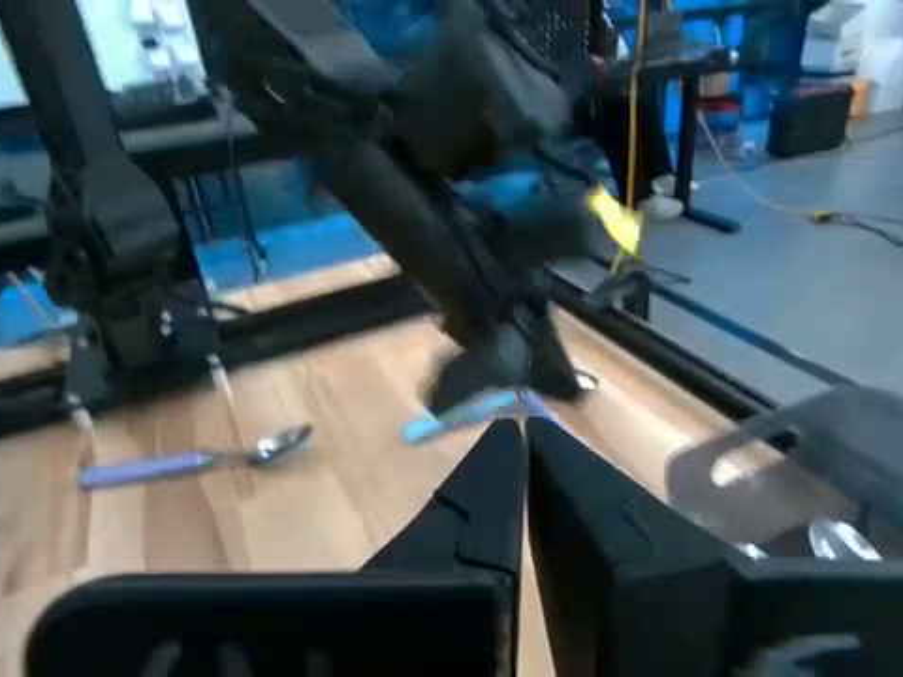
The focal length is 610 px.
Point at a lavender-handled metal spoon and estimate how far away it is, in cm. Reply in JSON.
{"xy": [271, 448], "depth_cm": 42.2}
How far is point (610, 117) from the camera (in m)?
2.770
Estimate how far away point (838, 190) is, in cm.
337.2
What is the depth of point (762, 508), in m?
0.317
